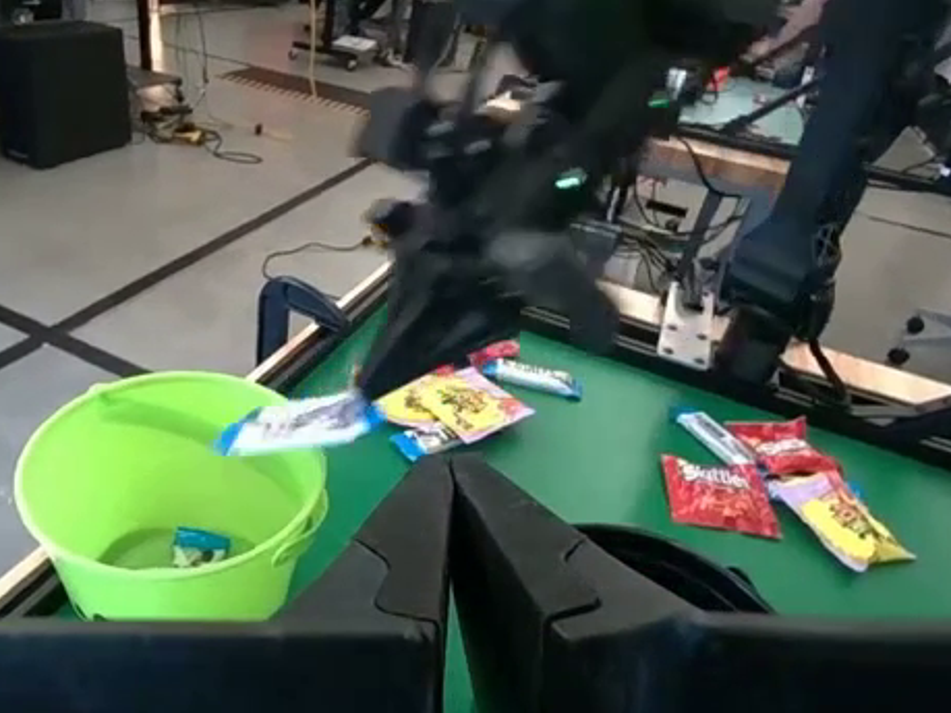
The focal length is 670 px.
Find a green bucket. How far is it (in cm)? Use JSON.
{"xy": [123, 477], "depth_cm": 39.5}
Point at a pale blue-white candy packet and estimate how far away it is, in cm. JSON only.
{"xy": [330, 419], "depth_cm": 33.0}
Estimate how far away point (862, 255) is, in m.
3.364
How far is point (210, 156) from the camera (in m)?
3.567
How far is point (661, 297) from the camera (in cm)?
79.1
